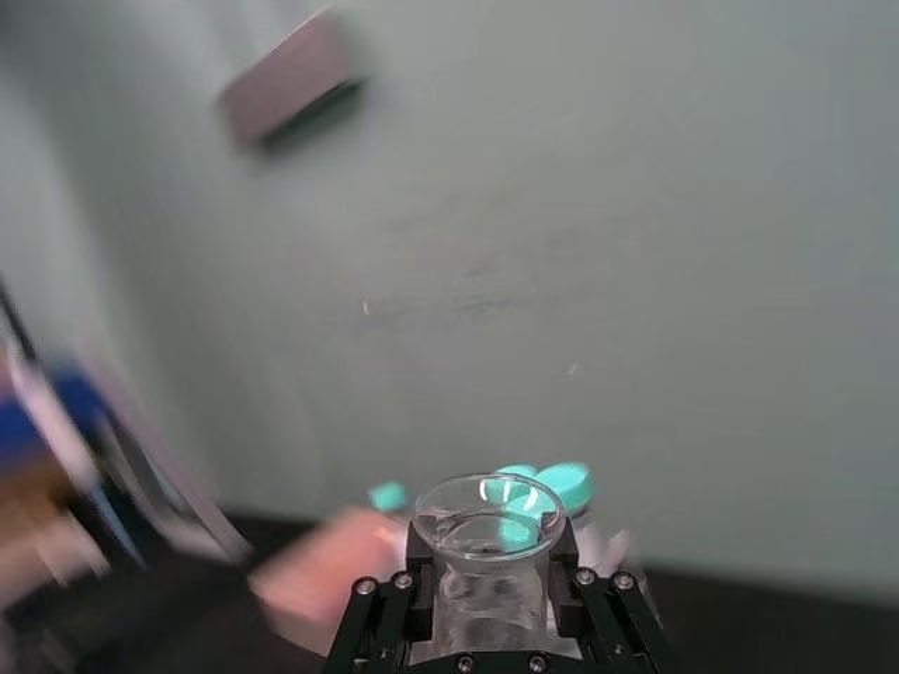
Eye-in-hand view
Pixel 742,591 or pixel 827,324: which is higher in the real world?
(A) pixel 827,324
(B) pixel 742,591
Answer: A
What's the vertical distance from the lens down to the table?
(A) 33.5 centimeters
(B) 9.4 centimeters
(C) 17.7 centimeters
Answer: A
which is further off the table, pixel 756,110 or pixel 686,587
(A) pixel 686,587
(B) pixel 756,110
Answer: B
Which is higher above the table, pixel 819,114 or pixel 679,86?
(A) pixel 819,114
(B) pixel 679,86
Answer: B
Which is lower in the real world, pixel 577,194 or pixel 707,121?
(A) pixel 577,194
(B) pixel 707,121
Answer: A
